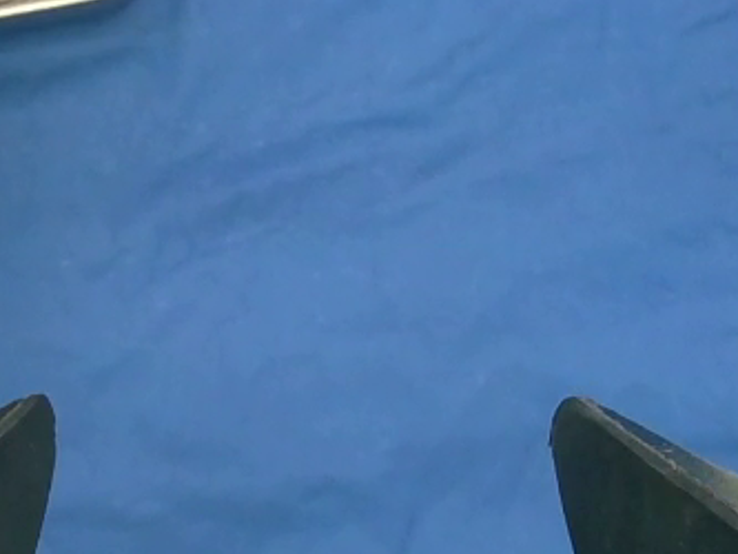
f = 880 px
What's the distance from my viewpoint to the cloth at (360, 213)? In centimetres, please.
Answer: 41.7cm
Looking at this photo, what's the depth of the point at (701, 67)? In centimetres, please.
Answer: 42.6cm
How far is the point at (548, 114) from me, looking through this camera? In centimetres, please.
Answer: 42.2cm
Report the depth value at the point at (552, 244). In centimetres, please.
Answer: 42.1cm
Give me the range from the camera to the point at (131, 220). In centimetres, please.
Answer: 41.3cm
How far from the camera would you say the point at (714, 185) is? In centimetres, please.
Answer: 42.5cm
